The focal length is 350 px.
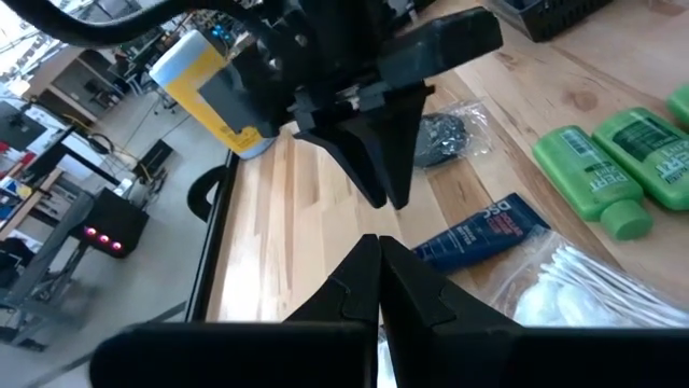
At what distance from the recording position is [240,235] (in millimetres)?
512

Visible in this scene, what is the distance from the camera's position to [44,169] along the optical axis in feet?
10.926

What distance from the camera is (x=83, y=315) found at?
3.017 metres

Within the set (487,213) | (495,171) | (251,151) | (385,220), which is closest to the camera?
(487,213)

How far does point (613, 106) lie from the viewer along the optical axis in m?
0.285

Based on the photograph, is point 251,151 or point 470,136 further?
point 251,151

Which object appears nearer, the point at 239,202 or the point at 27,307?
the point at 239,202

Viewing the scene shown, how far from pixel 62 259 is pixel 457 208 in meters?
4.213

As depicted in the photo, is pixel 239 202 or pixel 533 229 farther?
pixel 239 202

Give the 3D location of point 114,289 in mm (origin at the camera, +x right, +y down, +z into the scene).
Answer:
(-2009, 794, 2987)

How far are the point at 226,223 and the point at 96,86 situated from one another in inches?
233.77

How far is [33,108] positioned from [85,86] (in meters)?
1.528

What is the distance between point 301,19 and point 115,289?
3.526 metres

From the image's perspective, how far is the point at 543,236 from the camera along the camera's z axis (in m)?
0.250

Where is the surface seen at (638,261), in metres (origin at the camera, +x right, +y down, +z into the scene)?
(0.178, 0.039, 0.210)

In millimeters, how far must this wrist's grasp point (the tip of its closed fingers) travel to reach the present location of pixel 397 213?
247

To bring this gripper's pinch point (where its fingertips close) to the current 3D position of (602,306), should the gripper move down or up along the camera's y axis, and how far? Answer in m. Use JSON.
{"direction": "down", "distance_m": 0.042}

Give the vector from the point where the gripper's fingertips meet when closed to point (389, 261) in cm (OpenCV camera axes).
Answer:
(0.0, -0.3, -2.3)

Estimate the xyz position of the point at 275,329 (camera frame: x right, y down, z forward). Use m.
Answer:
(-0.007, 0.013, 0.035)

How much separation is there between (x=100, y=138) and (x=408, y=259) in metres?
5.392

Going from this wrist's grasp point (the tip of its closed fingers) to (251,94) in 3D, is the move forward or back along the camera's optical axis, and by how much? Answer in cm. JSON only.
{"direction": "forward", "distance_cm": 5.6}

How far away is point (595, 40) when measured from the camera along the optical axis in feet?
1.115

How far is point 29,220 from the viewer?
10.746 feet

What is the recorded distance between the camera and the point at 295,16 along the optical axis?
181mm

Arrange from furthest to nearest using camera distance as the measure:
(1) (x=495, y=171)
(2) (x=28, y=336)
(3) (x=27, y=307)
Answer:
(2) (x=28, y=336) → (3) (x=27, y=307) → (1) (x=495, y=171)

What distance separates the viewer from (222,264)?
1.612 ft

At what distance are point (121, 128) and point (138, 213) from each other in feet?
7.625
